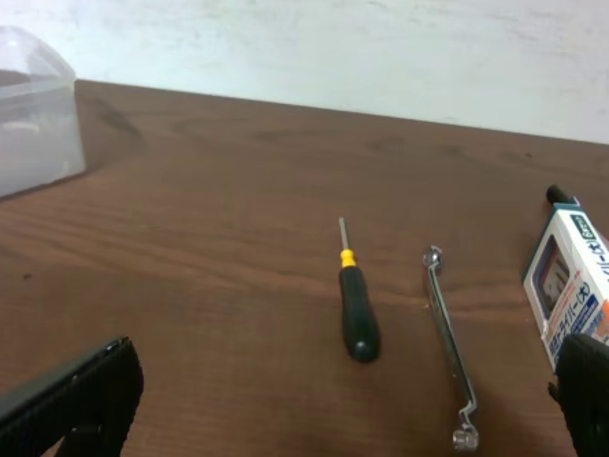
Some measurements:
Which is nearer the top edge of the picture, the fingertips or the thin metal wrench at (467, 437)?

the fingertips

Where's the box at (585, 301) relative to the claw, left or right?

right

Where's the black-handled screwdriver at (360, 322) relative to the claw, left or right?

right

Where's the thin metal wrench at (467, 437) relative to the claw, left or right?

right

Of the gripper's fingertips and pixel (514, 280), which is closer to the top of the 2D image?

pixel (514, 280)

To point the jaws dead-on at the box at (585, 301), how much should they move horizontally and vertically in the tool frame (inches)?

right: 5.8in, then down: 3.6in

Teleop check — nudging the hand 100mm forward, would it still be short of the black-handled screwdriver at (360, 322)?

yes

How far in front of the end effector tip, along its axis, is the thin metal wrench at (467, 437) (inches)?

roughly 4.0in

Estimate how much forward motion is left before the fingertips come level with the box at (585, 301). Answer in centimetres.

roughly 14.8cm

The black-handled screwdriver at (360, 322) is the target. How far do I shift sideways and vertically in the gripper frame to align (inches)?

right: 0.5in, then down: 4.7in

